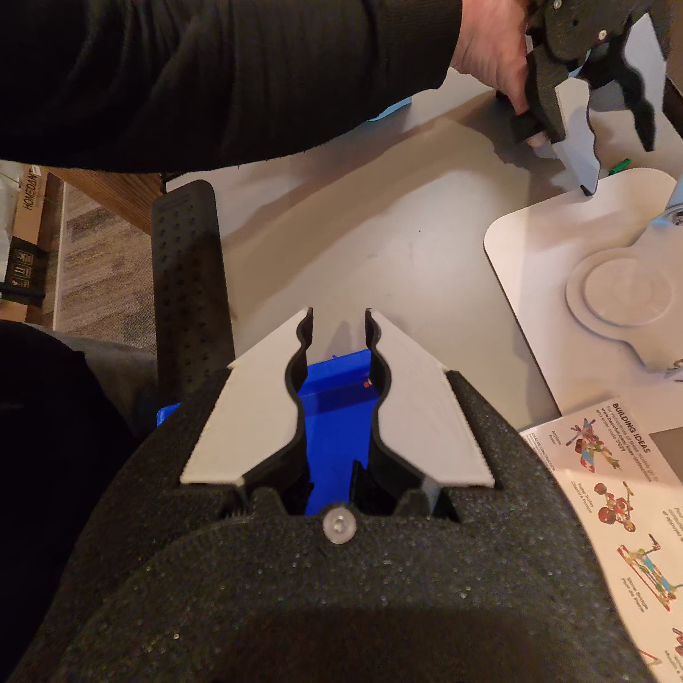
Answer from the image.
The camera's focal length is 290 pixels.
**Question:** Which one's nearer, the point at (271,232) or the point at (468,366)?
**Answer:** The point at (468,366), I think.

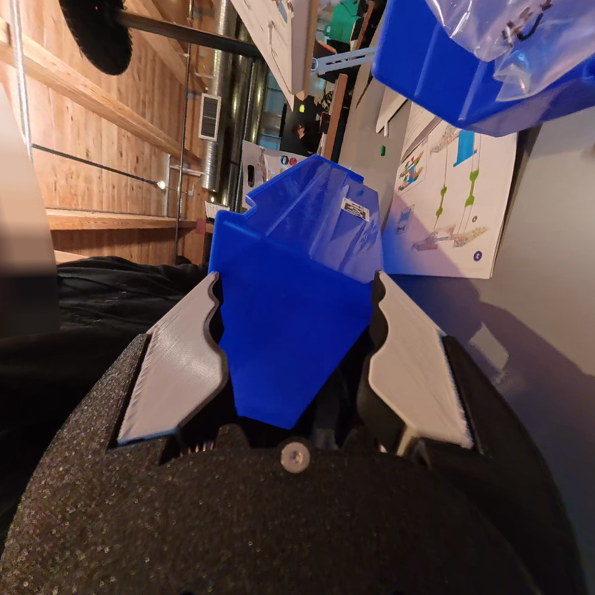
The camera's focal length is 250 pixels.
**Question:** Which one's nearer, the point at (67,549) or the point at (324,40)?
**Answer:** The point at (67,549), I think.

